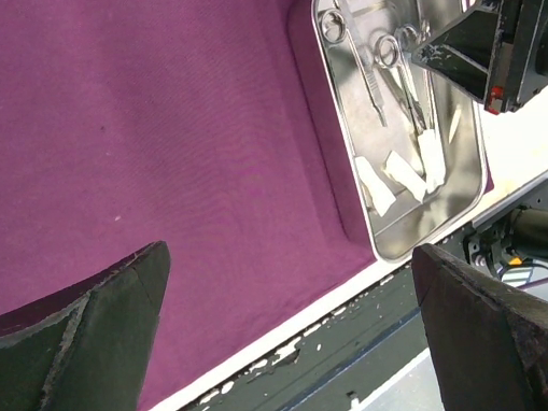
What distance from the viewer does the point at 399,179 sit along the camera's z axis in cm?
40.4

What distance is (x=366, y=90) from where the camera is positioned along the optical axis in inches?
14.36

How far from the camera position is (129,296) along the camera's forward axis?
117 millimetres

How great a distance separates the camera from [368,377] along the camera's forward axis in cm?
44.0

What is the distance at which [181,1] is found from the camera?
0.274 meters

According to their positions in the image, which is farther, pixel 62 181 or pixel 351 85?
pixel 351 85

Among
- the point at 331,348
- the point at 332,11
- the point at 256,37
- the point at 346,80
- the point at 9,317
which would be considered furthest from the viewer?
the point at 331,348

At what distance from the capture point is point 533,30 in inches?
8.59

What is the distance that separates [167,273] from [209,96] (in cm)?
17.6

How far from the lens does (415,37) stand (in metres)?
0.381

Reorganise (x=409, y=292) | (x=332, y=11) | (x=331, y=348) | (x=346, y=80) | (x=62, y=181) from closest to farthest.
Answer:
(x=62, y=181), (x=332, y=11), (x=346, y=80), (x=331, y=348), (x=409, y=292)

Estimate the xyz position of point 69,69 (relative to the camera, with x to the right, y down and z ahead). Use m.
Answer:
(-0.121, -0.081, 0.250)

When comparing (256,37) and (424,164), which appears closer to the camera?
(256,37)

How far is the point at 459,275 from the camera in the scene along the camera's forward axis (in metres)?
0.108

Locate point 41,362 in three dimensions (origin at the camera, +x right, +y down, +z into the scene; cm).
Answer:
(-4.2, 2.8, 7.7)

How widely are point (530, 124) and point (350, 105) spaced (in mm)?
303

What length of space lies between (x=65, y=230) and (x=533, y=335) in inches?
10.32

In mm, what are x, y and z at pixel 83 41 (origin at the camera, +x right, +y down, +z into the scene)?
(-113, -98, 251)

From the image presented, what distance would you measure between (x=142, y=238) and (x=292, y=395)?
0.215m

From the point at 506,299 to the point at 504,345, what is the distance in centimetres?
1.1

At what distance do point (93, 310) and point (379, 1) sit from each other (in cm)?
35.1

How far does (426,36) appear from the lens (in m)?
0.384

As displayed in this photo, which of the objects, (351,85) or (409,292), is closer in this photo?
(351,85)
